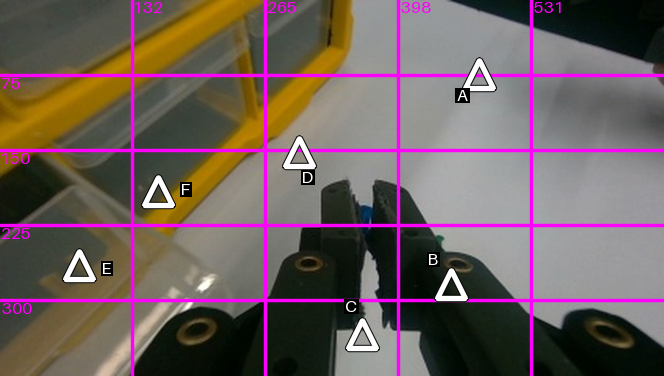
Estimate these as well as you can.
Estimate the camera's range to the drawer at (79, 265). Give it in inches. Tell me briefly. I'd say 5.9 inches.
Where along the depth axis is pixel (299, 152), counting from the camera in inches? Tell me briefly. The depth is 10.9 inches.
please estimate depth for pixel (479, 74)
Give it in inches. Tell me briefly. About 13.9 inches.
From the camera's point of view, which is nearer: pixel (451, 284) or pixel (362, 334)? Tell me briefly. The nearer one is pixel (451, 284).
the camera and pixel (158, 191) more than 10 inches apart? No
